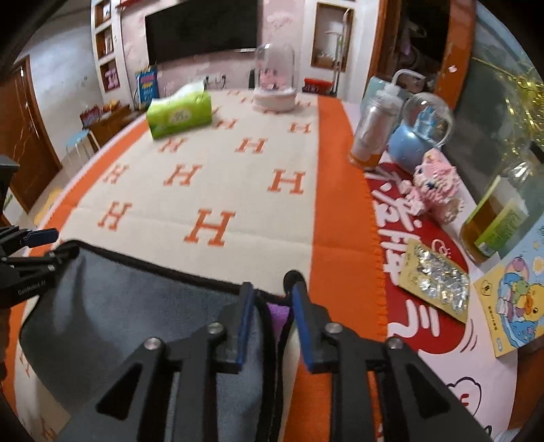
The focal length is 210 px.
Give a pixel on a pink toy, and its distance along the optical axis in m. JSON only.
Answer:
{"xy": [435, 187], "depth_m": 0.205}

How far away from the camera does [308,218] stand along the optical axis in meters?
0.23

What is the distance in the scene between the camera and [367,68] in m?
1.07

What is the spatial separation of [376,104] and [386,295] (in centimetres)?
24.7

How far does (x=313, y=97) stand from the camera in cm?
52.5

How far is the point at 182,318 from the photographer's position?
147 millimetres

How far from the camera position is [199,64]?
4.457 ft

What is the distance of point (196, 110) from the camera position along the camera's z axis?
339 mm

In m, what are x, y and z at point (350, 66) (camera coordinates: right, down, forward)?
(0.614, -1.329, 1.166)

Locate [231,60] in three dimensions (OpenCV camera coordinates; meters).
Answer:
(-0.367, -1.532, 1.329)

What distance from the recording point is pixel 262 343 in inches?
5.25

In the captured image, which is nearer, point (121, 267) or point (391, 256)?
point (121, 267)

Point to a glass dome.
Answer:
(275, 82)

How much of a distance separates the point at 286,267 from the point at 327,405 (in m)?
0.13

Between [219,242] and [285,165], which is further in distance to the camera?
[285,165]

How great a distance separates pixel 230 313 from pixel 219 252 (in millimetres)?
113

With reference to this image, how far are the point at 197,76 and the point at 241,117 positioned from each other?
1759 mm

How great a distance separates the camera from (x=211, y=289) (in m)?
0.16

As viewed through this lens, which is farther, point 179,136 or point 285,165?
point 179,136
